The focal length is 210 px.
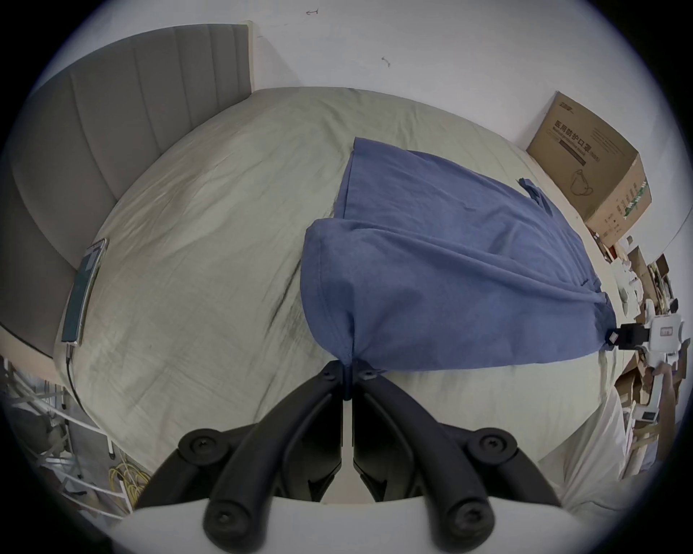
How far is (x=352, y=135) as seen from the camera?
1.089 ft

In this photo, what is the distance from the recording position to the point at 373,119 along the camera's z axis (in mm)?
402

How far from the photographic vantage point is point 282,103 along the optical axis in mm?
449

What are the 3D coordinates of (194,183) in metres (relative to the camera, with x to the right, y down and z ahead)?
(-0.226, -0.141, 0.229)

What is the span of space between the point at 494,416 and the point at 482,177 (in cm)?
38.4

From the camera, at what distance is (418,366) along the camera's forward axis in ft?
0.473

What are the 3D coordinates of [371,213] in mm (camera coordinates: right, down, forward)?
(27, -71, 218)

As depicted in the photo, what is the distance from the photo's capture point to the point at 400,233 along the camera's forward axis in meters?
0.206

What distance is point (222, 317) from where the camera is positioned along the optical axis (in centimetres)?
14.7

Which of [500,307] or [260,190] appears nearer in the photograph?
[500,307]

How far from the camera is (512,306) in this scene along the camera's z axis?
178 mm

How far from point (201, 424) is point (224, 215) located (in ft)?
0.682

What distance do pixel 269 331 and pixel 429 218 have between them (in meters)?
0.212

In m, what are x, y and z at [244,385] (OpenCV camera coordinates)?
(-0.074, 0.078, 0.124)

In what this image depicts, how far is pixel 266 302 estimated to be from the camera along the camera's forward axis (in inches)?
6.25

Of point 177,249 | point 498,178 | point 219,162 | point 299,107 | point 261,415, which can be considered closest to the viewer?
point 261,415

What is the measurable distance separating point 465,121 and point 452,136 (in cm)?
44.1

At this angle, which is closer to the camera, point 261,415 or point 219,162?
point 261,415

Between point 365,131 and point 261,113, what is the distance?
298mm

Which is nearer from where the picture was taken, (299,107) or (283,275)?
(283,275)

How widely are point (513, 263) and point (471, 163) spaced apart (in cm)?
28.7

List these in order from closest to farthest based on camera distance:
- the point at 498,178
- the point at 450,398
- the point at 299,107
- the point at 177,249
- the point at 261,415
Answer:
the point at 261,415, the point at 450,398, the point at 177,249, the point at 498,178, the point at 299,107

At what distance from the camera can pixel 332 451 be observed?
0.074 m
